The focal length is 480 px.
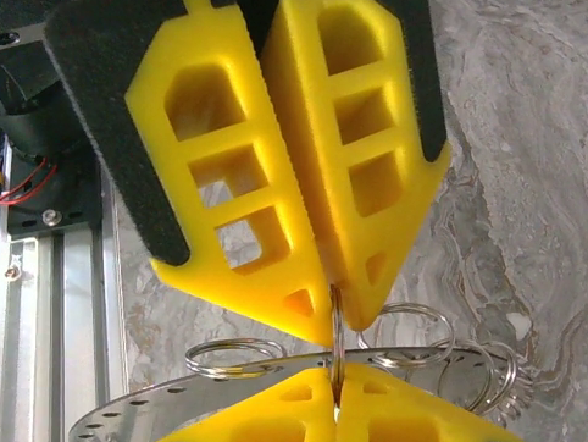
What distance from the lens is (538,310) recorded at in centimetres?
36.3

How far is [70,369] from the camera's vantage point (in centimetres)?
34.5

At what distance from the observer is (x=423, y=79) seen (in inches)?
3.17

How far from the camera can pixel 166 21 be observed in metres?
0.066

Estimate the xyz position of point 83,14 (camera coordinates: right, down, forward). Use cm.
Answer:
(-2.7, -2.7, 6.3)

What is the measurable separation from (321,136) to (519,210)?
38.8cm

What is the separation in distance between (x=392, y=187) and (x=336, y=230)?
0.014 metres

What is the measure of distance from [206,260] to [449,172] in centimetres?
39.3

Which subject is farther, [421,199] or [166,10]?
[421,199]

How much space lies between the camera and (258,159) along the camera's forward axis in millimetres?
74

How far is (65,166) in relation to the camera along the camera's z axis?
420mm

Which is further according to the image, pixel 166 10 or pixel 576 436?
pixel 576 436

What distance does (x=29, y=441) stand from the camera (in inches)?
12.65

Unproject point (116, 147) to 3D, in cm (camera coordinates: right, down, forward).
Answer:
(-2.4, -1.0, 6.7)

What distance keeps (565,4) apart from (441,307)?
45.6 cm

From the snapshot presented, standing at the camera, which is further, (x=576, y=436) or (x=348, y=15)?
(x=576, y=436)

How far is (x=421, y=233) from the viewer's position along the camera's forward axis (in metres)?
0.399
